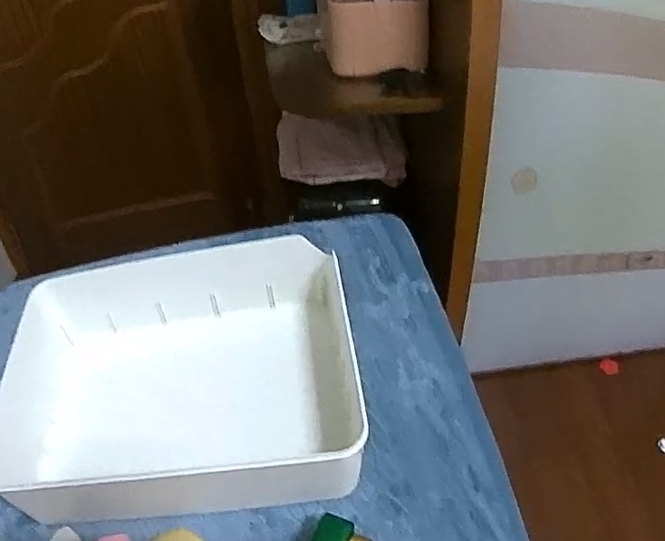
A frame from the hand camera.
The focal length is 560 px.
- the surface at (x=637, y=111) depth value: 34.6 in.
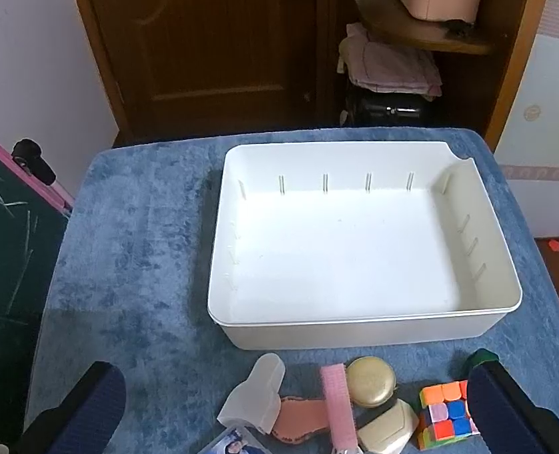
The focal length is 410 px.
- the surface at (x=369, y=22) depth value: 33.6 in.
